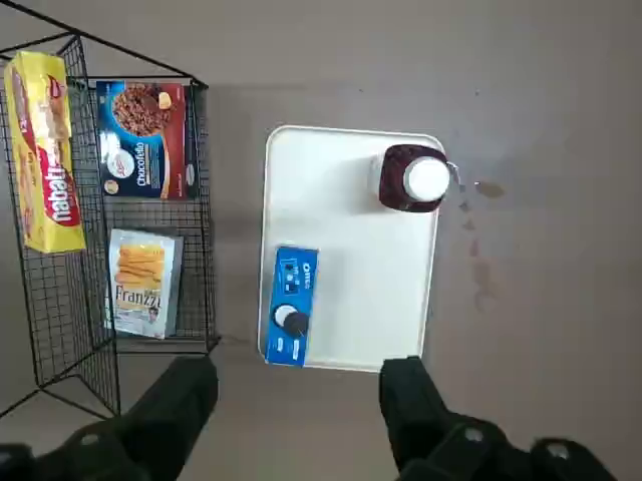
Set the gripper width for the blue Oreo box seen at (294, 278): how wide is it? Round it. Just about 0.06 meters.
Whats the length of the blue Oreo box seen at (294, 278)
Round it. Probably 0.18 meters.
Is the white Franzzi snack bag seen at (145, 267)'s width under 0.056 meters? no
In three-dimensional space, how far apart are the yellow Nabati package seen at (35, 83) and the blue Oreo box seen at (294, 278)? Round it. approx 0.37 meters
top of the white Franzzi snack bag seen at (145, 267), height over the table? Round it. Its top is 0.05 meters up.
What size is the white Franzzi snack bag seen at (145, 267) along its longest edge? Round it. 0.16 meters or so.
